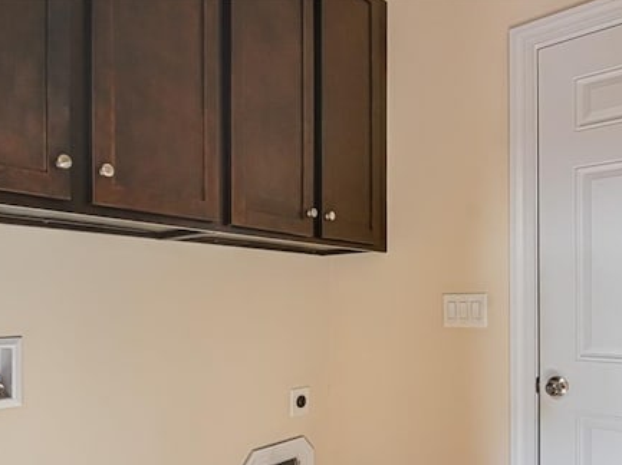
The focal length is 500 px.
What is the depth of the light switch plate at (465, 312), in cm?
182.4
